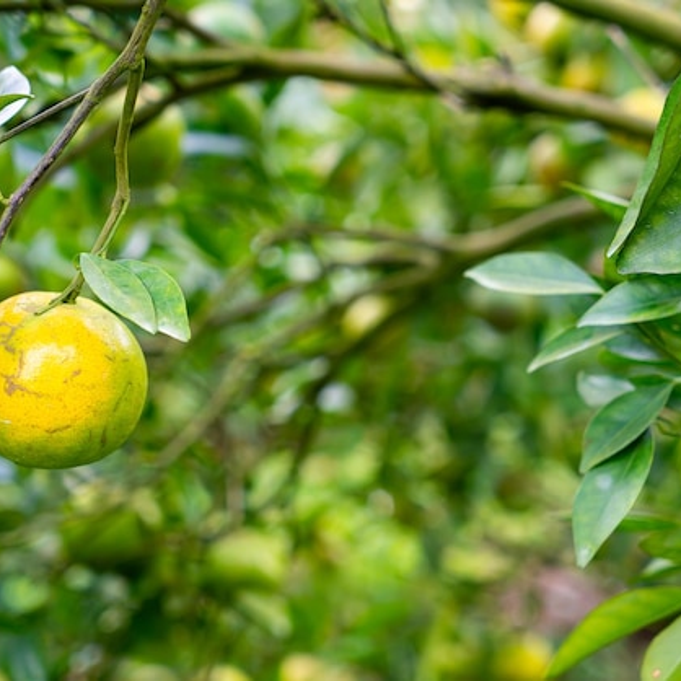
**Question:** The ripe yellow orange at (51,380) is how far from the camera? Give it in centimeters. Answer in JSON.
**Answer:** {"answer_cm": 60.8}

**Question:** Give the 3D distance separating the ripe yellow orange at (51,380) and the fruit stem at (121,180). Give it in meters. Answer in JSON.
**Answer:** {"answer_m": 0.077}

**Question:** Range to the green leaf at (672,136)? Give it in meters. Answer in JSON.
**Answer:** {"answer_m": 0.559}

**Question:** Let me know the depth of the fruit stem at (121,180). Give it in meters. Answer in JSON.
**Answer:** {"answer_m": 0.602}

